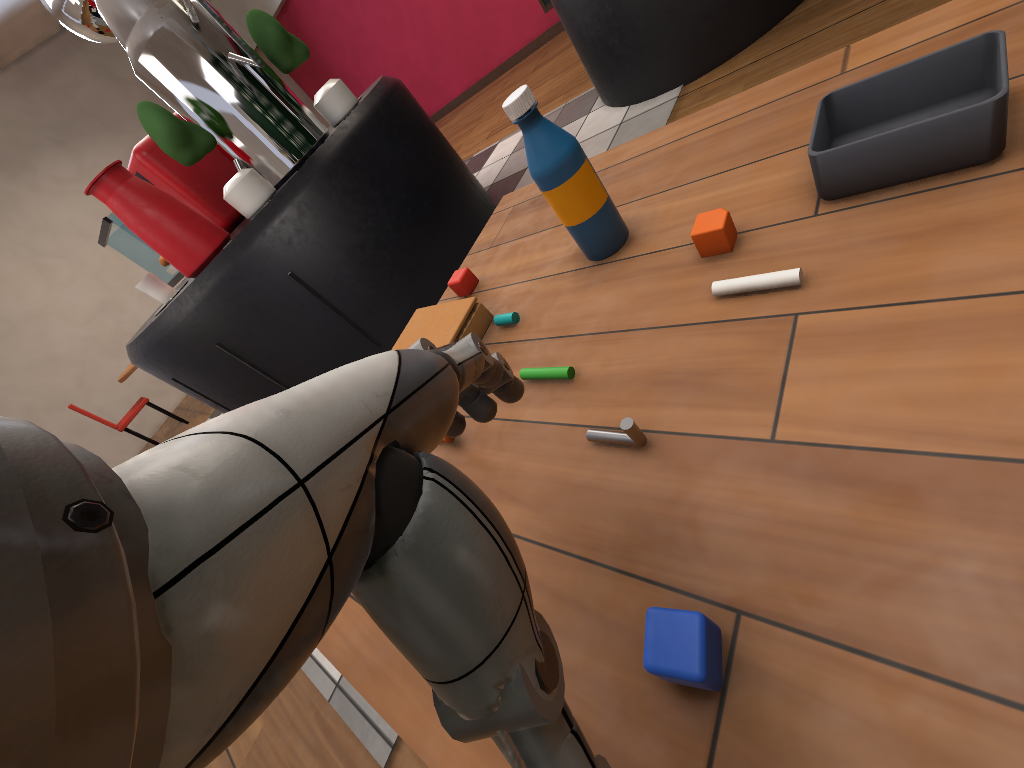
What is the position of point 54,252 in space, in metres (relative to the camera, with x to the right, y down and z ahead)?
(-5.597, -1.609, 5.483)

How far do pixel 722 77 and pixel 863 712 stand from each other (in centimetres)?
281.3

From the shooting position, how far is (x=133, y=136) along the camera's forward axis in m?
6.005

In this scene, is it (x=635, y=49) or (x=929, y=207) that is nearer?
(x=929, y=207)

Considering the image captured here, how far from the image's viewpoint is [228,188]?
202.3cm

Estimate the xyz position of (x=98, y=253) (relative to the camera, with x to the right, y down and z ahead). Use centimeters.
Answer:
(-531.5, -167.8, 576.1)

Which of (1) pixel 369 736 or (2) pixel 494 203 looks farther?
(2) pixel 494 203

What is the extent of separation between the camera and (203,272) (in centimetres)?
206.9

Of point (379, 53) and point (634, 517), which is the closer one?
point (634, 517)

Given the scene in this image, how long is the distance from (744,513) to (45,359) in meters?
7.767

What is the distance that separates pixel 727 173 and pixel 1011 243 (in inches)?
9.58

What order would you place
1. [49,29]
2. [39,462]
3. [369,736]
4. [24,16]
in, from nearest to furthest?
[39,462] < [369,736] < [24,16] < [49,29]

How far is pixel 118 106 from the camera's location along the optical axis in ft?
19.353

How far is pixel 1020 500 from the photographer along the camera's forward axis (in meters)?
0.193

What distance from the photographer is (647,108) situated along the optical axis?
254.8 centimetres

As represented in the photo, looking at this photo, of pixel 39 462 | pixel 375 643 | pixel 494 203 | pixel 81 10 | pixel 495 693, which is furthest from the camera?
pixel 81 10

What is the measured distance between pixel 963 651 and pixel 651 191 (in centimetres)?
46.8

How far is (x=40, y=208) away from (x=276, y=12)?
4.052 m

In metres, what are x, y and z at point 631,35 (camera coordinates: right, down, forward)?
(0.629, -1.833, 2.358)

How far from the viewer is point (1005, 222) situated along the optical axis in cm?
26.2

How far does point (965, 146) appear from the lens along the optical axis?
0.284m

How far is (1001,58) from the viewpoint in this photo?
27.4 cm

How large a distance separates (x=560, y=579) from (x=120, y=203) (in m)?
2.560
